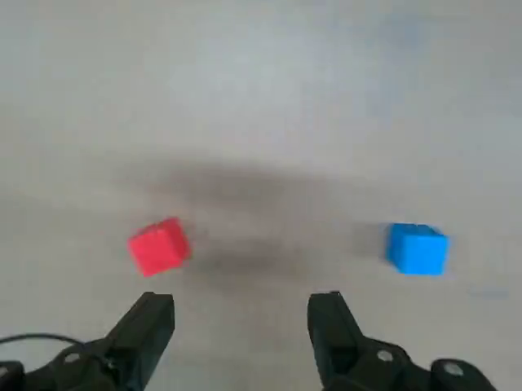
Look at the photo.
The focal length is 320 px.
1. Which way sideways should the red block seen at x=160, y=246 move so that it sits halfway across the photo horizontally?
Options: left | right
right
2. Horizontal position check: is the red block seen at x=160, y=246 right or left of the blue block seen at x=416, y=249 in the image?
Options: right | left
left
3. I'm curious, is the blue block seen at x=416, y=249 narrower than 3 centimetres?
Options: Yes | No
No
